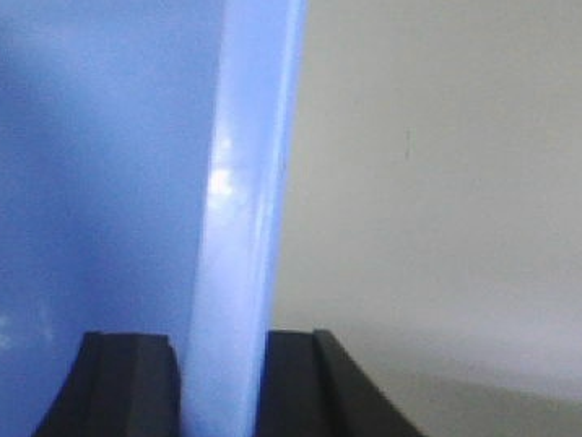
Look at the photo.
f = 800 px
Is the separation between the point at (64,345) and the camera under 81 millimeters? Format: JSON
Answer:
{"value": false}
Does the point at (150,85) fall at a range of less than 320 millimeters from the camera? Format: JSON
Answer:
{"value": true}
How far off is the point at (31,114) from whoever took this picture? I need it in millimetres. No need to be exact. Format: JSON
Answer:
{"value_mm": 175}
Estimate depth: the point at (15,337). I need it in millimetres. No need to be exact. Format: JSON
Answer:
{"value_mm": 169}
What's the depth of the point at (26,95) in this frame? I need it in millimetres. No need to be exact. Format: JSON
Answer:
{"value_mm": 176}
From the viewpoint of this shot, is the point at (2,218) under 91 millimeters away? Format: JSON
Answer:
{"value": false}
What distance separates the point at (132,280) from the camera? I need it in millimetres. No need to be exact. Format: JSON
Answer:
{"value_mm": 164}
